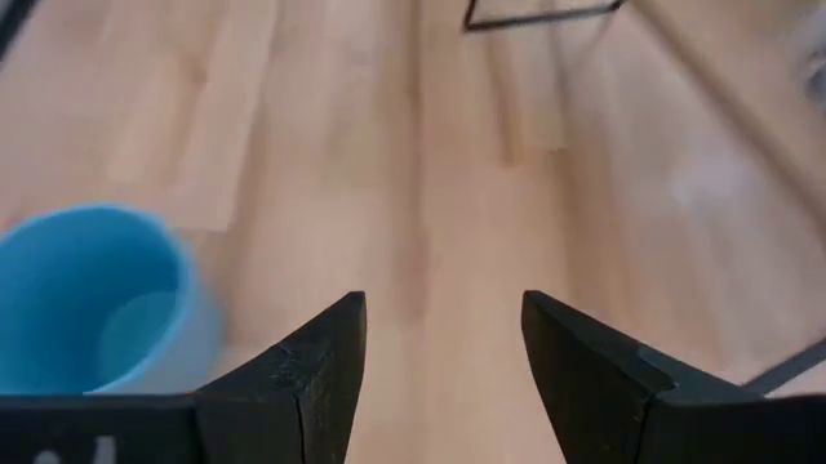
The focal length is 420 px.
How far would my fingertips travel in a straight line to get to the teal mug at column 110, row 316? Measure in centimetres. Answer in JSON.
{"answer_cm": 23.5}

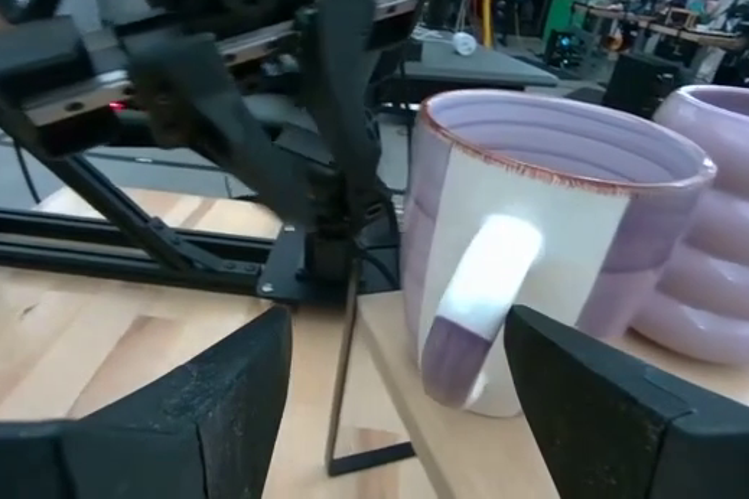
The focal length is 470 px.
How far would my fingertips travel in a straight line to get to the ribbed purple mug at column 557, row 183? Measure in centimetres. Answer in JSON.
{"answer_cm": 4.8}

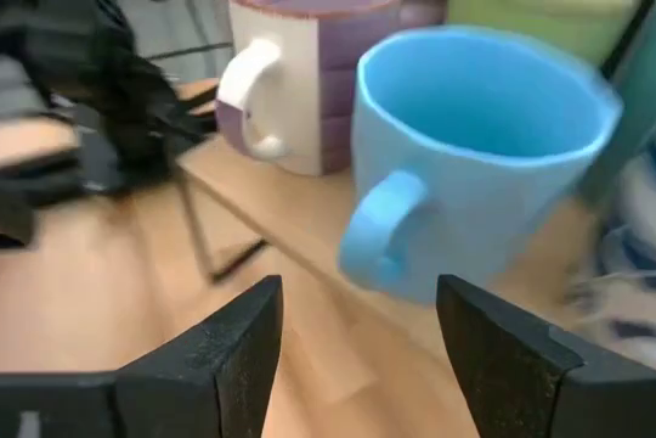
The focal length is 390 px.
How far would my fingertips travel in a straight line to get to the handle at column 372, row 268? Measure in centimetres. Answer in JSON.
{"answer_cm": 1.1}

